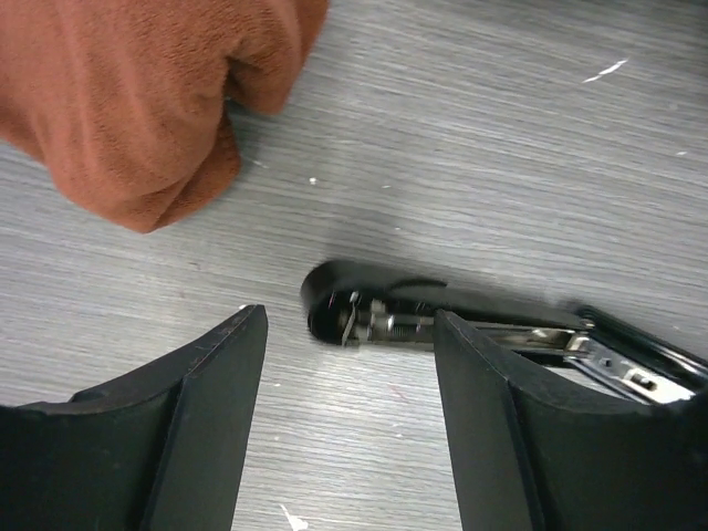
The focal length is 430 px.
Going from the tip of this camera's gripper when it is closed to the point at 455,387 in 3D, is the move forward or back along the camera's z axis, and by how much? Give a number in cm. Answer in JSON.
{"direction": "back", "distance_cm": 2.9}

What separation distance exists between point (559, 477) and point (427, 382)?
6.96 inches

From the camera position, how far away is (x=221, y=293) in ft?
0.72

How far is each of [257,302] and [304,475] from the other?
0.10 metres

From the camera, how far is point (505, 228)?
0.23m

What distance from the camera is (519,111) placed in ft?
0.72

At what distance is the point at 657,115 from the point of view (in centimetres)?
22.5

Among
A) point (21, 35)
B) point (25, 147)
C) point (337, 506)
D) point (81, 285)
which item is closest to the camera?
point (21, 35)

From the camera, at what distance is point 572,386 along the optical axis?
0.08m

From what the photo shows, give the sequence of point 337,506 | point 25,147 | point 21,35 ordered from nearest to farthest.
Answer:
point 21,35
point 25,147
point 337,506

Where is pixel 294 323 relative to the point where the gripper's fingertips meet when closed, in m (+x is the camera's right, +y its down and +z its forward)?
(-0.028, 0.012, 0.075)

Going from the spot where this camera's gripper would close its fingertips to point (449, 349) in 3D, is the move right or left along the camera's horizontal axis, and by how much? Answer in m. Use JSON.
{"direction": "right", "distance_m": 0.030}

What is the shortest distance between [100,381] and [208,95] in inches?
6.61

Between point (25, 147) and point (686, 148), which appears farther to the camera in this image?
point (686, 148)

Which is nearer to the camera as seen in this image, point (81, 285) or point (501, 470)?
point (501, 470)

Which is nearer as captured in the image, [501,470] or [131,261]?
[501,470]

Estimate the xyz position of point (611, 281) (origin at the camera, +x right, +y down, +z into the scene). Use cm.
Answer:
(14.1, 0.8, 23.6)

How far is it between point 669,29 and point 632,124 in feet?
0.16

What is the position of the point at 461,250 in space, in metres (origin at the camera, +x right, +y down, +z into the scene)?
(0.056, -0.009, 0.227)

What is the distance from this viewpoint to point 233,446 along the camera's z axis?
0.11 meters

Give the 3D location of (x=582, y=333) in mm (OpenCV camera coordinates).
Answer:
(110, 32, 208)

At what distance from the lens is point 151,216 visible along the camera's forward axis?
178 millimetres

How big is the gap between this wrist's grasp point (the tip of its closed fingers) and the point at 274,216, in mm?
87

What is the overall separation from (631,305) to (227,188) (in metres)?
0.23

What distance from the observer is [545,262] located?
0.23 m

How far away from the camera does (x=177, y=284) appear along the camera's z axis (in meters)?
0.22

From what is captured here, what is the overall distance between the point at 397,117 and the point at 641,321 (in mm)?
176
